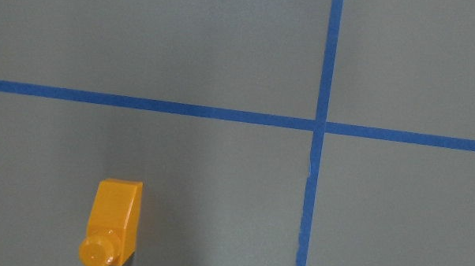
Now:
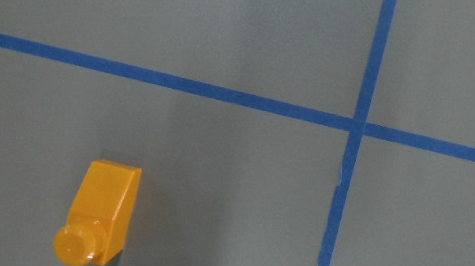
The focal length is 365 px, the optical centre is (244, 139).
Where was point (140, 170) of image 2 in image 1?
[141, 184]
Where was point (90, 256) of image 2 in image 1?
[109, 260]
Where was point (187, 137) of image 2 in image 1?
[177, 151]
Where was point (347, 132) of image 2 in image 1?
[311, 132]
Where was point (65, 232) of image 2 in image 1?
[87, 243]
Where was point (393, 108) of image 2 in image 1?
[347, 108]
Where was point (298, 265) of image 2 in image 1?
[283, 247]
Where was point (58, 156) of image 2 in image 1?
[70, 179]
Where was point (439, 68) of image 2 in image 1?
[382, 69]
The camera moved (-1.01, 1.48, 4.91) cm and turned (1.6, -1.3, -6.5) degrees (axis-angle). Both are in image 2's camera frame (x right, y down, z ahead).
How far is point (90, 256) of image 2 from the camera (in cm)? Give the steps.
Match in image 1: (109, 260)
Lens distortion: small
With the camera's turn undone = (109, 260) rotated by (-1.6, 1.3, 6.5) degrees = (104, 255)
Disparity in x = 104 - 90 = 14 px
Pixels from centre = 104 - 244 = -140 px
Depth = (focal length · move right - pixels from centre · move ahead) / disparity = (365 · (-1.01) - (-140) · 4.91) / 14 = (-368.65 - (-687.4)) / 14 = 318.75 / 14 = 22.8 cm
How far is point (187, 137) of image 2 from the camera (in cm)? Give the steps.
Match in image 1: (177, 151)
Lens distortion: small
With the camera's turn undone = (177, 151) rotated by (-1.6, 1.3, 6.5) degrees = (184, 154)
Disparity in y = 154 - 137 = 17 px
Pixels from centre = 154 - 139 = 15 px
Depth = (focal length · move down - pixels from centre · move ahead) / disparity = (365 · 1.48 - 15 · 4.91) / 17 = (540.2 - 73.65) / 17 = 466.55 / 17 = 27.4 cm
